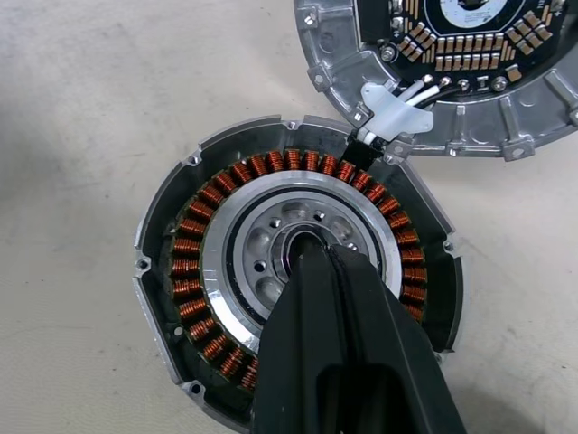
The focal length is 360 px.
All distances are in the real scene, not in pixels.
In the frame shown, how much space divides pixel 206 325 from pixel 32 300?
0.059 metres

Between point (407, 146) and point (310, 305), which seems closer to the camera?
point (310, 305)

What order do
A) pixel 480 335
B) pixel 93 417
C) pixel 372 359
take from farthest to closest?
pixel 480 335 → pixel 93 417 → pixel 372 359

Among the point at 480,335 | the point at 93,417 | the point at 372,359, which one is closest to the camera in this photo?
the point at 372,359

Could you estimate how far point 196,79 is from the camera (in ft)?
0.491

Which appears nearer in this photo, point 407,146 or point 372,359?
point 372,359

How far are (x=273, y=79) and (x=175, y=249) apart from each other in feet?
0.301

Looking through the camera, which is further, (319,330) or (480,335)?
(480,335)

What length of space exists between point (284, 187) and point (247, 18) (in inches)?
3.95

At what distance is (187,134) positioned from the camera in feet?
0.458

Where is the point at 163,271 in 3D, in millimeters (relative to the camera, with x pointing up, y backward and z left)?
(-15, -100, 35)

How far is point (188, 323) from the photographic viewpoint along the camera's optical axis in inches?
3.77

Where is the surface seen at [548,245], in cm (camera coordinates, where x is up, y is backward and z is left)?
(-1.2, -14.8, -11.0)

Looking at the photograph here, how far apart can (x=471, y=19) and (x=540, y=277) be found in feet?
0.343

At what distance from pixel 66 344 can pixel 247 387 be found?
0.194ft

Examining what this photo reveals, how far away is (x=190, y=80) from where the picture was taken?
14.9 cm

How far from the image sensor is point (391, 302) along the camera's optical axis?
0.068m

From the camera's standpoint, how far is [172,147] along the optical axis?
13.7 cm

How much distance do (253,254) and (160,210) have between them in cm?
3.0

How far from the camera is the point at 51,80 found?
13.9 cm

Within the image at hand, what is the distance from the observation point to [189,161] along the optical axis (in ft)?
0.354

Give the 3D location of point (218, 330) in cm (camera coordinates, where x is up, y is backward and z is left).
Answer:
(-3.1, -9.7, 1.9)

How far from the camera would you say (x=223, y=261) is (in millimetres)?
102
